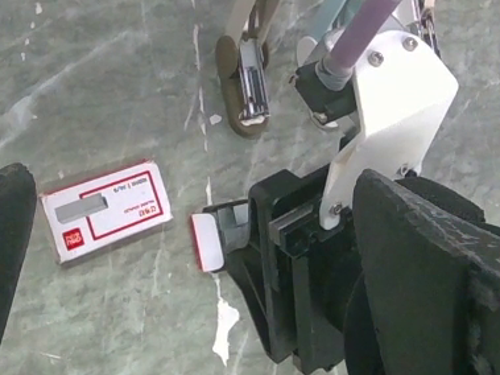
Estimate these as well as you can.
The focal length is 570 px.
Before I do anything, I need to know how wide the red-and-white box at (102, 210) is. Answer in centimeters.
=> 3.8
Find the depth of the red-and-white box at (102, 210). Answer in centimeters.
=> 31.5
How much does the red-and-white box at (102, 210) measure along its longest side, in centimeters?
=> 6.7
